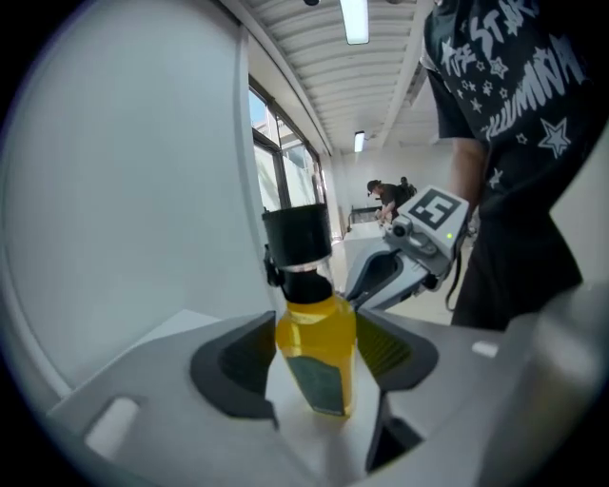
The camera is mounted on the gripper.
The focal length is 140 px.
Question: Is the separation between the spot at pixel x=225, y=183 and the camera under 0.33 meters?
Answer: no

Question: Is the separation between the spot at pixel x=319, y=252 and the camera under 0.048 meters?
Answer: no

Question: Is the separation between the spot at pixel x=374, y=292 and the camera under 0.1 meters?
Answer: no

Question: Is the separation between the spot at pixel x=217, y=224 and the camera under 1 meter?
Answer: yes

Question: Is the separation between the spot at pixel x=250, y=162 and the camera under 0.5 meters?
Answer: no

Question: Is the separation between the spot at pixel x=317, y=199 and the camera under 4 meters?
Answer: yes

